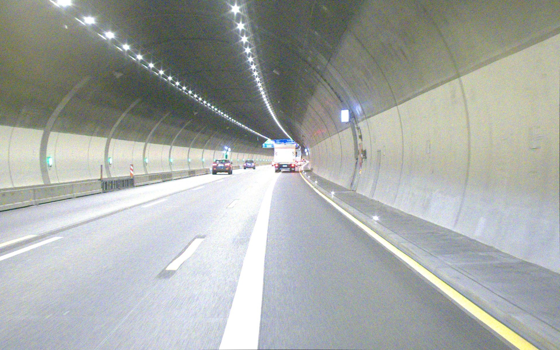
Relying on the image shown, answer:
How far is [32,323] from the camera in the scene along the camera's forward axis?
30.0 ft

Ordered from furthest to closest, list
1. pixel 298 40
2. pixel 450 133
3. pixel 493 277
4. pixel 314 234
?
pixel 298 40
pixel 450 133
pixel 314 234
pixel 493 277

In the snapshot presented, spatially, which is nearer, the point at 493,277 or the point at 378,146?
the point at 493,277

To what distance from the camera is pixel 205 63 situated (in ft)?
230

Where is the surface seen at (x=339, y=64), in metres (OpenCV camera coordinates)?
(2.40, -4.14, 39.16)

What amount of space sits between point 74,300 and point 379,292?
11.5 ft

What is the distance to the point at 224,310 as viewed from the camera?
33.0 ft

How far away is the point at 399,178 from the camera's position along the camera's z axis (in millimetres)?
31566

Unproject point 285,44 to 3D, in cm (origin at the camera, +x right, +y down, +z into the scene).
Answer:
(37, -604, 4790)

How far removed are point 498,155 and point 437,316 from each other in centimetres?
801

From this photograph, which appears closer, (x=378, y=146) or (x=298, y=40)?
(x=378, y=146)

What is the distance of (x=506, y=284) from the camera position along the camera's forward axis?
38.7 feet

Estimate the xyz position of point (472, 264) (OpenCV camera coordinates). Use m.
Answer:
(2.71, 1.30, 13.95)

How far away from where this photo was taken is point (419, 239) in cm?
1829

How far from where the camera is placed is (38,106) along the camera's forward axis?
50.2 metres

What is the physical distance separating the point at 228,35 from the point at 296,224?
3120 cm

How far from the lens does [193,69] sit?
238 ft

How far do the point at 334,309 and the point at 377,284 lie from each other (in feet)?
7.00

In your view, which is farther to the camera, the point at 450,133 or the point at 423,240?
the point at 450,133

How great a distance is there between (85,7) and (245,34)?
1210 centimetres

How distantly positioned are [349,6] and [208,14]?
19895 millimetres

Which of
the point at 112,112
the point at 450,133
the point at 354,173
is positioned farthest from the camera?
the point at 112,112

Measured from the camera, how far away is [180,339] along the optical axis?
849cm
